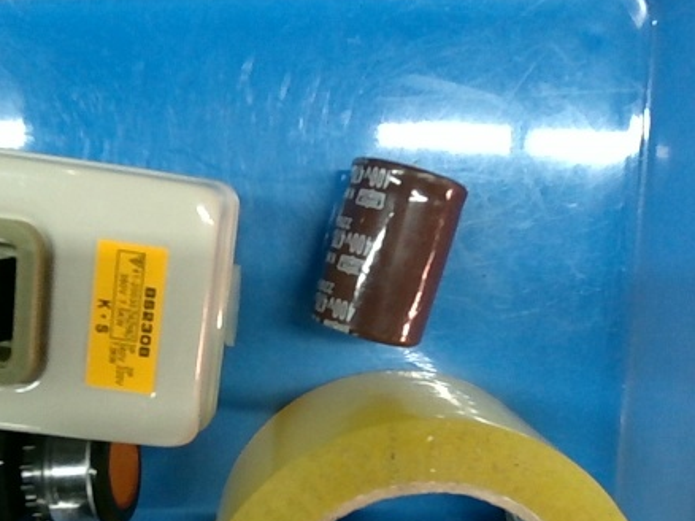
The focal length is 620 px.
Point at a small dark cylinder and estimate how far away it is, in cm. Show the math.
Position in the image: (395, 270)
Edge pixels: (360, 337), (412, 167)
Apparent size = sqrt((412 - 360)**2 + (337 - 167)**2) = 178 px
Physical size ~ 4.2 cm
Depth = focal length * physical size / apparent size = 620 * 4.2 / 178 = 14.6 cm
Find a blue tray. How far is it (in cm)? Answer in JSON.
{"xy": [259, 118], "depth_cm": 16.4}
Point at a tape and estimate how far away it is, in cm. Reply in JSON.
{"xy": [308, 507], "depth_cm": 13.8}
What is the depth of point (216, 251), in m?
0.126
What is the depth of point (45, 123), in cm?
16.3
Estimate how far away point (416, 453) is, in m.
0.135
